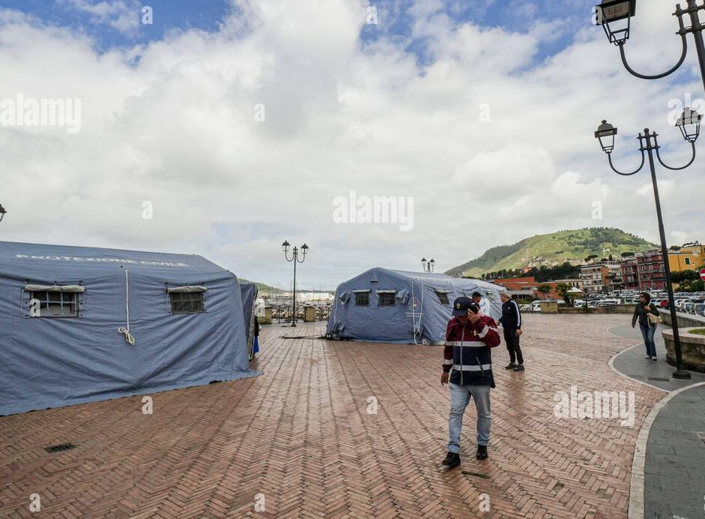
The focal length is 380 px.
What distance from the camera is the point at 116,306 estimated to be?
27.1 ft

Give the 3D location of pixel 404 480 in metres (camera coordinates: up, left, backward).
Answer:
(-2.25, -0.55, -3.96)

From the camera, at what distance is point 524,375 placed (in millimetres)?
8759

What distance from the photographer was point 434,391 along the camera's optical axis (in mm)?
7597

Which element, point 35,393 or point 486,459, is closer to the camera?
point 486,459

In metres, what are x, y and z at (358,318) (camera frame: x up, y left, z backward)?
(-2.54, -0.33, -16.67)

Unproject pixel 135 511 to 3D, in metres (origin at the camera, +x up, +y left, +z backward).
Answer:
(-2.24, 1.91, -3.61)

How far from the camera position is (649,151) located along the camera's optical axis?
8.41m

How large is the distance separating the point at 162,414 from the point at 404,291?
33.0 feet

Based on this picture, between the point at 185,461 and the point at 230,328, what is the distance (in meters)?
5.19

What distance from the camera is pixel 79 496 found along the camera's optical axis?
3.92 metres

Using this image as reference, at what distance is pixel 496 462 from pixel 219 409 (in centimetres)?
466

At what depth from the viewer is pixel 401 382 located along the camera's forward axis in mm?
8677

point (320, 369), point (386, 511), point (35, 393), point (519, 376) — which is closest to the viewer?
point (386, 511)

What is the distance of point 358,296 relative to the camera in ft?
55.1

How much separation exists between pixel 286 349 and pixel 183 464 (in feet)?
32.7

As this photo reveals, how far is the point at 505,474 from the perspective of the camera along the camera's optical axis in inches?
158

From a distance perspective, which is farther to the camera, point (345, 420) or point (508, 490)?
point (345, 420)

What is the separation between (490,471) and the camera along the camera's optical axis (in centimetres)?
411

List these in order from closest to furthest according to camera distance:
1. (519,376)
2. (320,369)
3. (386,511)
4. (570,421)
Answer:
(386,511) → (570,421) → (519,376) → (320,369)

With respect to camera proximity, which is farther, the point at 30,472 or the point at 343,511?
the point at 30,472

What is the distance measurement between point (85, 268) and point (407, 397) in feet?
23.0

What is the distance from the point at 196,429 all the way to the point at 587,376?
8.01 metres
